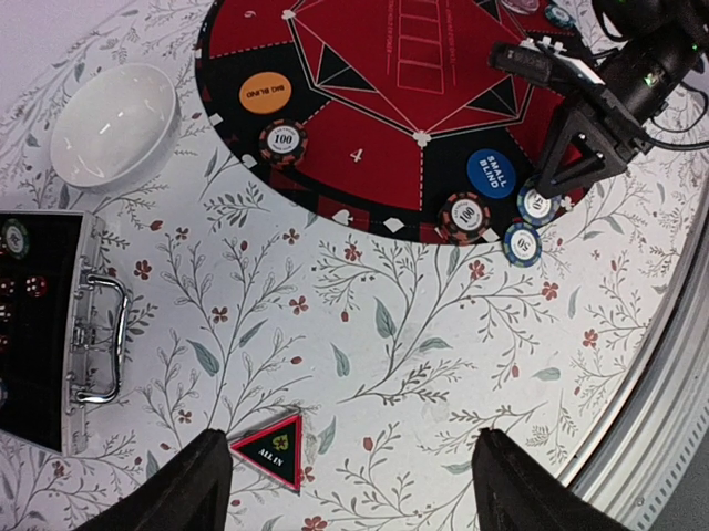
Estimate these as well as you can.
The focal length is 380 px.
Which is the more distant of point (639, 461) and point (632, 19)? point (639, 461)
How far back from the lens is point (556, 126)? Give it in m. 0.265 meters
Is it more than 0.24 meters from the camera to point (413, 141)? yes
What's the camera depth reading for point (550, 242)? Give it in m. 0.310 meters
